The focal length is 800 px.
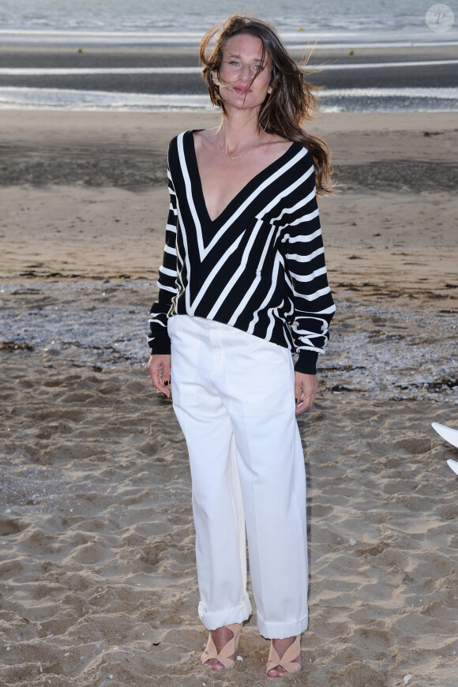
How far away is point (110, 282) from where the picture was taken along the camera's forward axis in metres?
8.12

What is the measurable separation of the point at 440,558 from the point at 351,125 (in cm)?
1571

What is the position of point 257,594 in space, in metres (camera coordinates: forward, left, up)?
(2.69, -0.10, -0.84)

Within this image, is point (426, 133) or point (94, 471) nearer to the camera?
point (94, 471)

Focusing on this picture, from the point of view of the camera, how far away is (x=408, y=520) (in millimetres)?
3953

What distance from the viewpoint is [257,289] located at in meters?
2.44

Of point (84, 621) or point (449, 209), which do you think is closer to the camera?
point (84, 621)

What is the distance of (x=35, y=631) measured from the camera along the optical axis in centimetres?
314

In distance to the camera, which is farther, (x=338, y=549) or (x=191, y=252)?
(x=338, y=549)

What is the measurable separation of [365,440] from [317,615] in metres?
1.68

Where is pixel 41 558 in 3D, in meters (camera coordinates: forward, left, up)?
(3.65, 0.85, -0.98)

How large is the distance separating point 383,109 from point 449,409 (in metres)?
17.5

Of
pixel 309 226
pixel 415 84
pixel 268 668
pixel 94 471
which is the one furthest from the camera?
pixel 415 84

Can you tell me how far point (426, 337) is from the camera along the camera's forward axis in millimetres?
6438

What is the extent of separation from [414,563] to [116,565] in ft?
4.36

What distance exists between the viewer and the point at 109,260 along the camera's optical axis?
959 cm

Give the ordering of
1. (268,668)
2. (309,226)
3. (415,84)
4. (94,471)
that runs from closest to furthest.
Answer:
(309,226) < (268,668) < (94,471) < (415,84)

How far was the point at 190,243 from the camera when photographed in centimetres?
247

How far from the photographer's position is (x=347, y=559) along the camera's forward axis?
11.9 feet

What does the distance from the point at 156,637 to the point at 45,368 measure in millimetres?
3190

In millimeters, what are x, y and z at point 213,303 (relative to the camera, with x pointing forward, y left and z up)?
(2418, 46, 120)

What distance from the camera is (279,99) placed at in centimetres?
245

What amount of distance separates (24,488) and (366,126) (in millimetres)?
15207
